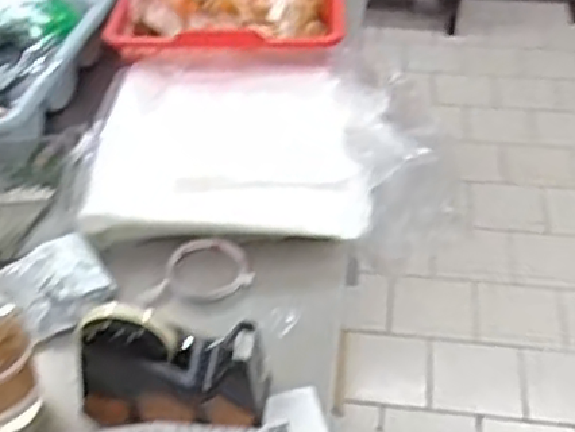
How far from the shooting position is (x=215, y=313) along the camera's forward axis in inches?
31.21

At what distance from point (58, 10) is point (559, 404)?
1304 millimetres

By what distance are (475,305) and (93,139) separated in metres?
1.250

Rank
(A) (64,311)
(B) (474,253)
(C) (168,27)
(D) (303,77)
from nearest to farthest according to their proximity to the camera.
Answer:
(A) (64,311) → (D) (303,77) → (C) (168,27) → (B) (474,253)

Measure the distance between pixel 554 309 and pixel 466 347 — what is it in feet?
0.872

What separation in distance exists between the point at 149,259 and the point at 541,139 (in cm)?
186.1

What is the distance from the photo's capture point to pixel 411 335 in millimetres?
1879

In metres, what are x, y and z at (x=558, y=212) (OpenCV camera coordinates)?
(0.732, -0.009, 2.143)

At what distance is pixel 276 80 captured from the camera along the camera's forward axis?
3.247ft

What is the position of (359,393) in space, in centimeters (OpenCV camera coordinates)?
(16.1, 39.7, 175.9)

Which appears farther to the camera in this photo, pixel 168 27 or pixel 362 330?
pixel 362 330

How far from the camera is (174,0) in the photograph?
3.921ft

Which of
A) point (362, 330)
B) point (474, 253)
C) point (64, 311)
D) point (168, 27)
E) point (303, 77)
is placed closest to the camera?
point (64, 311)

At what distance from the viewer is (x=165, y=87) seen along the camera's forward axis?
1009mm

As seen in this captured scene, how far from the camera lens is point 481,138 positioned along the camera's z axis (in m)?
2.441

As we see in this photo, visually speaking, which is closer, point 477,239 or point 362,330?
point 362,330

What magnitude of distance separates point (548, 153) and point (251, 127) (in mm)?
1705

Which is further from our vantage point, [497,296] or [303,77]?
[497,296]

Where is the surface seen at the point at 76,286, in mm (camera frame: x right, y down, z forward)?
(-208, 70, 771)

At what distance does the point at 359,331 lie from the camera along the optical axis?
1842 millimetres

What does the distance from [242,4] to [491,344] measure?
1.103 metres

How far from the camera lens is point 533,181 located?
2446 mm

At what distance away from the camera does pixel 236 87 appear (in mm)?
991
